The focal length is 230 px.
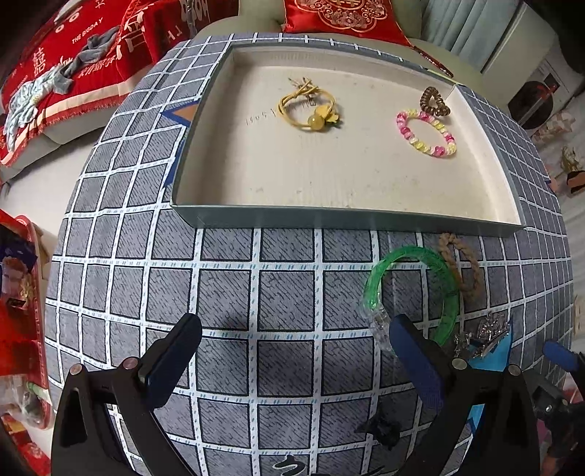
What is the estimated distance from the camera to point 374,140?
0.553ft

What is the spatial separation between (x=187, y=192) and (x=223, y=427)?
154 millimetres

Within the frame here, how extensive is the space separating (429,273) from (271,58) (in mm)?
268

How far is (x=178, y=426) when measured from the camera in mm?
105

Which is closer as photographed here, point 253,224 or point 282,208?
point 282,208

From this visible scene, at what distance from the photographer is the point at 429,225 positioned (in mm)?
136

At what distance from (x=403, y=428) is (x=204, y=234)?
20.1 centimetres

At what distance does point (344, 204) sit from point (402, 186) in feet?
0.18

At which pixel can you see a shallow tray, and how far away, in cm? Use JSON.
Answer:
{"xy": [351, 221], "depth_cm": 13.3}

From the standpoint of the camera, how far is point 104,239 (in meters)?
0.14

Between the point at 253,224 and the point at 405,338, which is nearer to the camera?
the point at 405,338

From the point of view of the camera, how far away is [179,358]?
0.08 m

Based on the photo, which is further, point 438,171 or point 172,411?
point 438,171

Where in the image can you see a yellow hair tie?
(308,108)

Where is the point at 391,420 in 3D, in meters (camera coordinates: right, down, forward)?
(0.068, 0.120, 0.115)

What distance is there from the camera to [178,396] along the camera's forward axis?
0.368 feet

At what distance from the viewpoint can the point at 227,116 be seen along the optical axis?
16.7 cm

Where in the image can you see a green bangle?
[412,289]

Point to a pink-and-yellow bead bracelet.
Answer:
[426, 133]

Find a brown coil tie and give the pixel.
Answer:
(434, 99)

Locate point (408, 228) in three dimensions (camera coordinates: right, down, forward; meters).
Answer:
(0.080, -0.015, 0.144)

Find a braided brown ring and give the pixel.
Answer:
(464, 264)

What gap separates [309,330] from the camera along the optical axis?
0.13 metres
